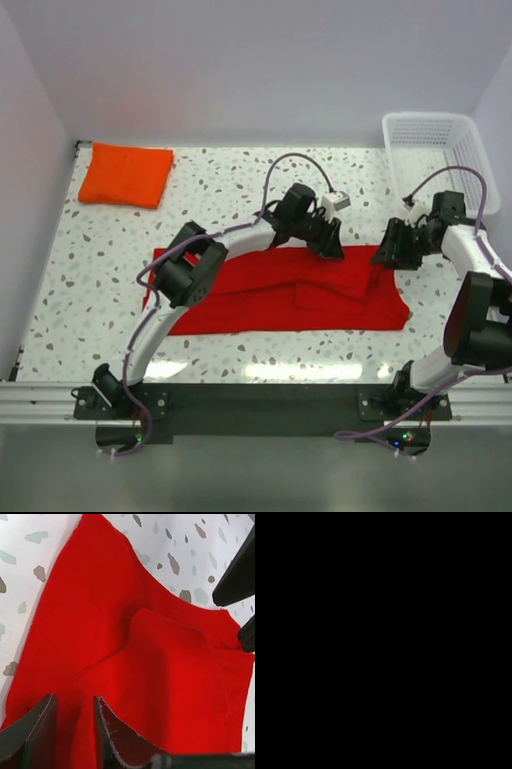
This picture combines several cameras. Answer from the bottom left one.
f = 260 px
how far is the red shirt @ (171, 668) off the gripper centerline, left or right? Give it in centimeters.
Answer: It's 6.0 centimeters to the right.
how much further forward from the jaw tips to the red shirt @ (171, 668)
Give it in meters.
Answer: 0.022 meters along the approach axis.
